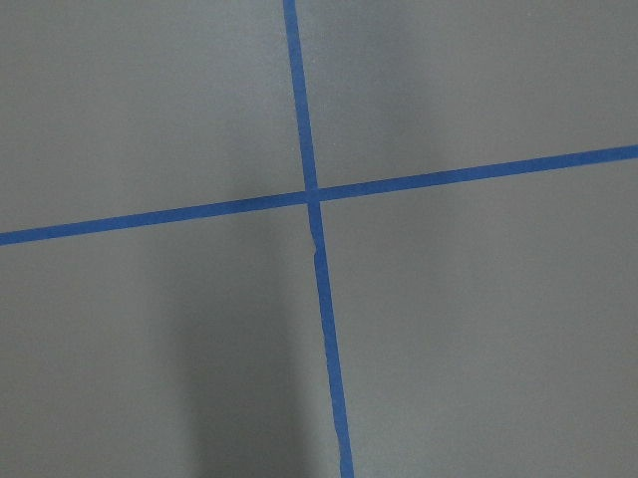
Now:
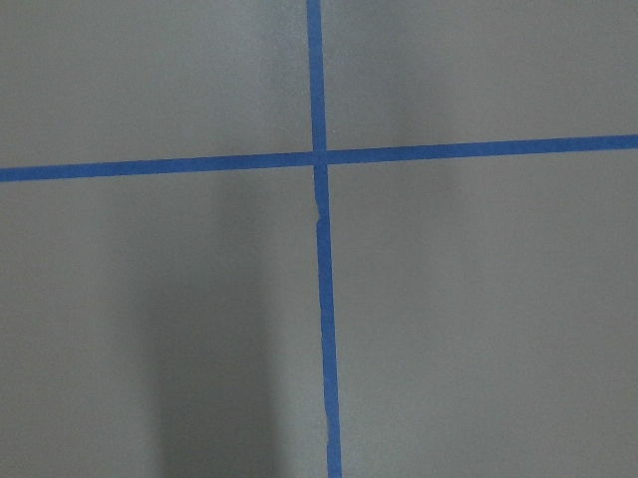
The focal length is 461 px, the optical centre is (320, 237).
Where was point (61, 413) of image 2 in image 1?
[96, 446]
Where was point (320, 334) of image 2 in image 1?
[325, 357]
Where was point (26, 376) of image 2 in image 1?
[63, 414]
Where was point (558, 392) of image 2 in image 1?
[555, 398]
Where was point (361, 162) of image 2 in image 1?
[350, 197]
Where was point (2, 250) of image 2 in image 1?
[37, 301]
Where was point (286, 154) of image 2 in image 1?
[282, 196]
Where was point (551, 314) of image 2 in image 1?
[540, 323]
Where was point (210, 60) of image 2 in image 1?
[209, 118]
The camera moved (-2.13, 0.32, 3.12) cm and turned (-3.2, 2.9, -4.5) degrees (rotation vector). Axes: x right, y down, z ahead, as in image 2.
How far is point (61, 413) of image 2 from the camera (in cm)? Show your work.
In image 1: (96, 446)
Lens distortion: small
Without the rotation = (96, 446) rotated by (3.2, -2.9, 4.5) degrees = (57, 402)
Parallax in y = 402 − 413 = -11 px
Pixels from centre = 402 − 237 = 165 px
Depth = (focal length × move down − pixels from centre × move ahead) ÷ parallax = (461 × 0.32 − 165 × 3.12) ÷ (-11) = (147.52 − 514.8) ÷ (-11) = -367.28 ÷ (-11) = 33.4 cm
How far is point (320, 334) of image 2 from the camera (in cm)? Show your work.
In image 1: (325, 357)
Lens distortion: small
Without the rotation = (325, 357) rotated by (3.2, -2.9, 4.5) degrees = (293, 329)
Parallax in x = 293 − 320 = -27 px
Pixels from centre = 293 − 320 = -27 px
Depth = (focal length × move right − pixels from centre × move ahead) ÷ parallax = (461 × (-2.13) − (-27) × 3.12) ÷ (-27) = (-981.93 − (-84.24)) ÷ (-27) = -897.69 ÷ (-27) = 33.2 cm
